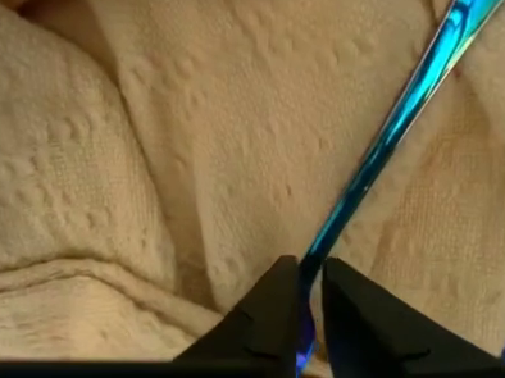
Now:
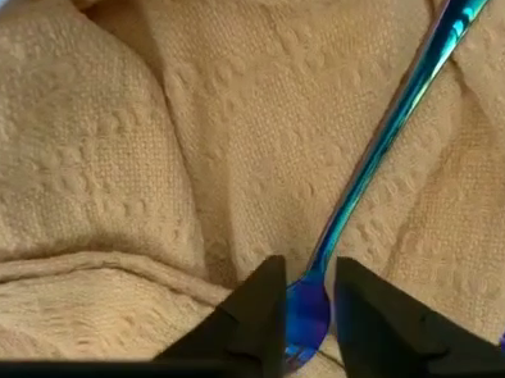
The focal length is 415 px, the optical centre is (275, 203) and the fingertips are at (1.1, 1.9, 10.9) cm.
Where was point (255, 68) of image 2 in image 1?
[216, 58]
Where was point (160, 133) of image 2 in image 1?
[118, 137]
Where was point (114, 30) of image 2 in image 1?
[54, 25]
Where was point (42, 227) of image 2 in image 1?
[0, 245]
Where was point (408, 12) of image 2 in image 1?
out of view
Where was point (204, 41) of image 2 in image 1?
[158, 31]
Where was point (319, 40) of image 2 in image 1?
[284, 20]
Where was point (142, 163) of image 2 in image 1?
[102, 169]
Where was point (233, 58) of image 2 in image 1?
[192, 48]
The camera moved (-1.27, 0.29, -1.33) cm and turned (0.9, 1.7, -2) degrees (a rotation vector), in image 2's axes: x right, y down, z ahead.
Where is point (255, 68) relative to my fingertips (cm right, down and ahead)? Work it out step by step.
Same point in image 1: (216, 58)
Lens distortion: small
With the camera's turn undone = (216, 58) rotated by (-0.9, -1.7, 2) degrees = (209, 62)
Disparity in x = 209 - 255 = -46 px
Pixels from centre = 209 - 275 = -66 px
Depth = (focal length · move right - pixels from centre · move ahead) / disparity = (415 · (-1.27) - (-66) · (-1.33)) / (-46) = (-527.05 - 87.78) / (-46) = -614.83 / (-46) = 13.4 cm
Right of the camera = (x - centre x) · depth / focal length = (255 - 275) · 13.4 / 415 = -0.6 cm
Down from the camera = (y - centre y) · depth / focal length = (68 - 203) · 13.4 / 415 = -4.4 cm
From the fingertips = (right, down, depth) - fingertips = (-0.6, -4.4, 13.4) - (1.1, 1.9, 10.9) = (-1.7, -6.3, 2.5) cm
If I closed now, would that point be between the fingertips? no
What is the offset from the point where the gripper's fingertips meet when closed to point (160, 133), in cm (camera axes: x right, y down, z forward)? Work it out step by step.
Same point in image 1: (118, 137)
Lens distortion: small
With the camera's turn undone = (118, 137) rotated by (-0.9, -1.7, 2) degrees = (106, 137)
Disparity in x = 106 - 160 = -54 px
Pixels from centre = 106 - 275 = -169 px
Depth = (focal length · move right - pixels from centre · move ahead) / disparity = (415 · (-1.27) - (-169) · (-1.33)) / (-54) = (-527.05 - 224.77) / (-54) = -751.82 / (-54) = 13.9 cm
Right of the camera = (x - centre x) · depth / focal length = (160 - 275) · 13.9 / 415 = -3.9 cm
Down from the camera = (y - centre y) · depth / focal length = (133 - 203) · 13.9 / 415 = -2.3 cm
From the fingertips = (right, down, depth) - fingertips = (-3.9, -2.3, 13.9) - (1.1, 1.9, 10.9) = (-5.0, -4.2, 3.0) cm
If I closed now, would that point be between the fingertips? no
